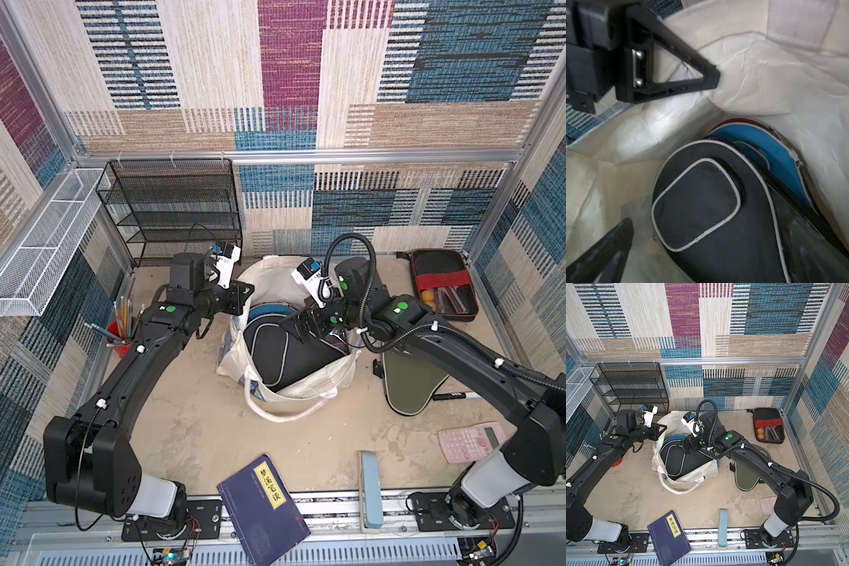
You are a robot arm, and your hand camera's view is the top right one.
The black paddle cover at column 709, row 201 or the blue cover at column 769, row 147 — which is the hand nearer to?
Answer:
the black paddle cover
